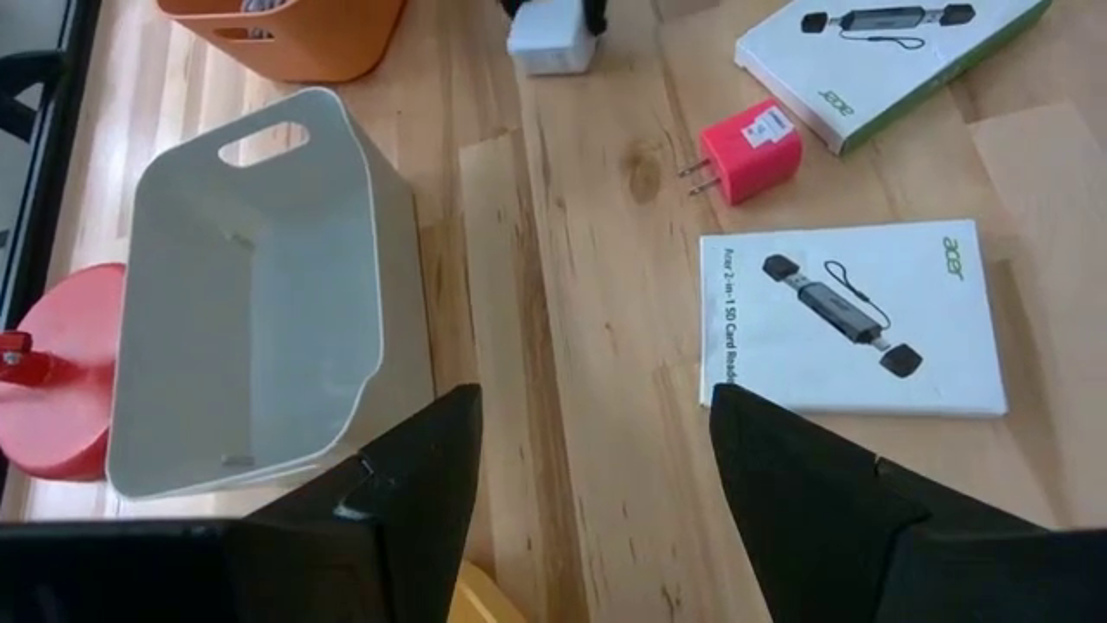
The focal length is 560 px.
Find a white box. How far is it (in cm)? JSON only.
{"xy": [786, 346], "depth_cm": 25.1}
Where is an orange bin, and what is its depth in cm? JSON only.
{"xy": [320, 44], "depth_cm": 36.9}
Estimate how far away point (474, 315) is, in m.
0.321
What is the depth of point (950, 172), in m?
0.269
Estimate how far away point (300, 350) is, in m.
0.347
